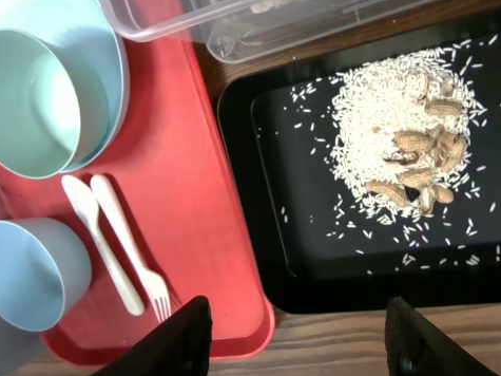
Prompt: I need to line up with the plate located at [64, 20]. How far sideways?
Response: left by 205 mm

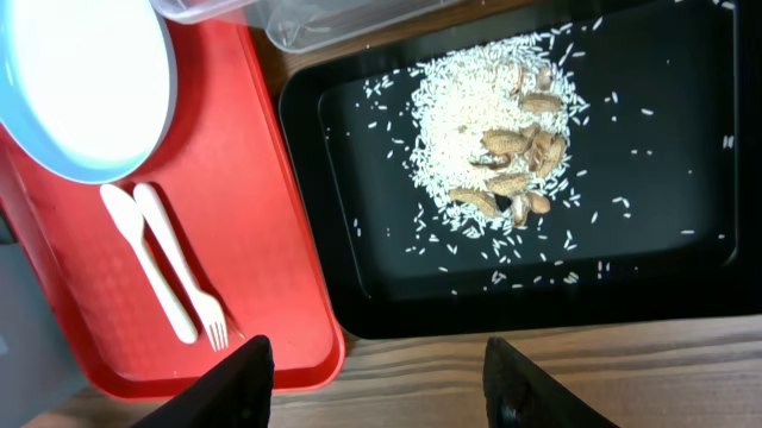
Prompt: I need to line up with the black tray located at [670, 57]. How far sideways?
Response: right by 166 mm

